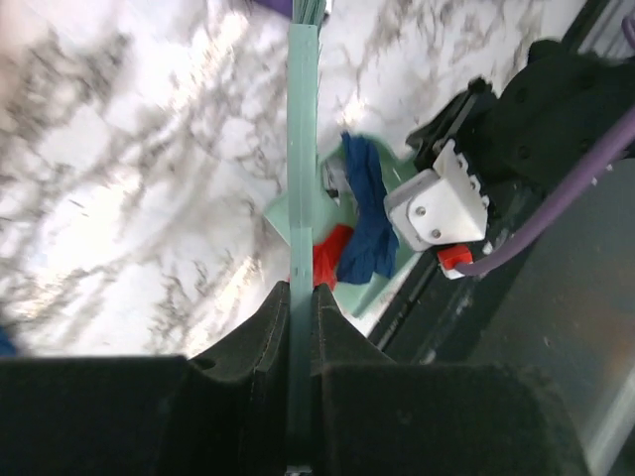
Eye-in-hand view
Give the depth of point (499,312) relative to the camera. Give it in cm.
Maybe 54.8 centimetres.
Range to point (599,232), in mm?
The camera is 609 millimetres from point (599,232).
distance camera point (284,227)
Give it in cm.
Roughly 39.8 centimetres from the viewpoint.
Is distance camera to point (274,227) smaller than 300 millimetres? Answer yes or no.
No
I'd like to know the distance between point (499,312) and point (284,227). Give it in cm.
The distance is about 34.7 centimetres.
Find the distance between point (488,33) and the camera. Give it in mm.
I'd estimate 473 millimetres.
